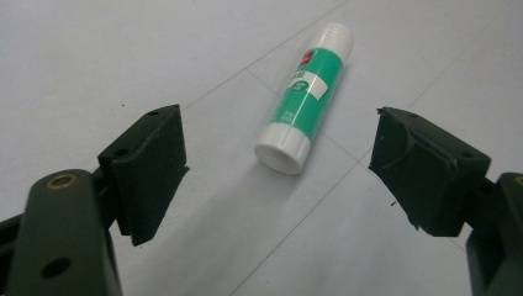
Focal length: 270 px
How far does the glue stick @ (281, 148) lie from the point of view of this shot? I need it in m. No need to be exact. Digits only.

0.12

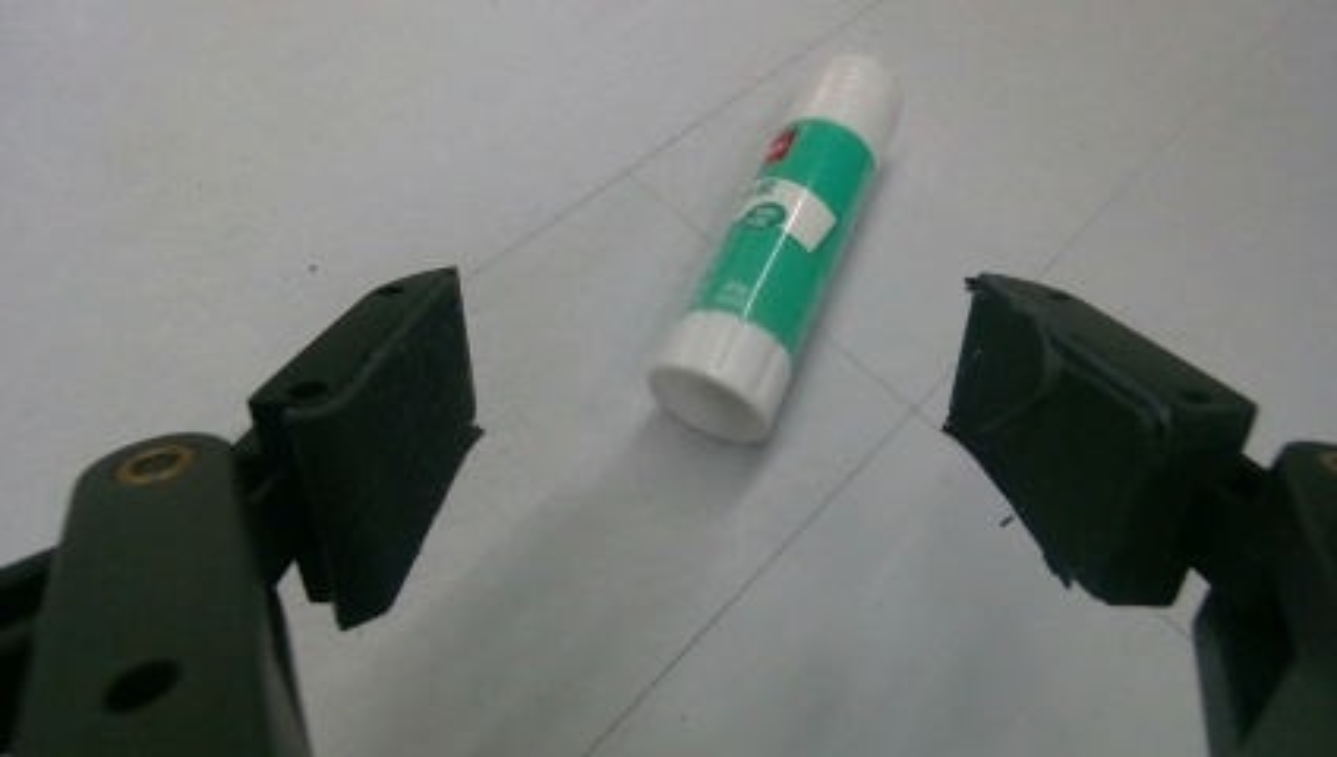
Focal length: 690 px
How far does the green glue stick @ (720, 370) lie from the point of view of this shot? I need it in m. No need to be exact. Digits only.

0.12

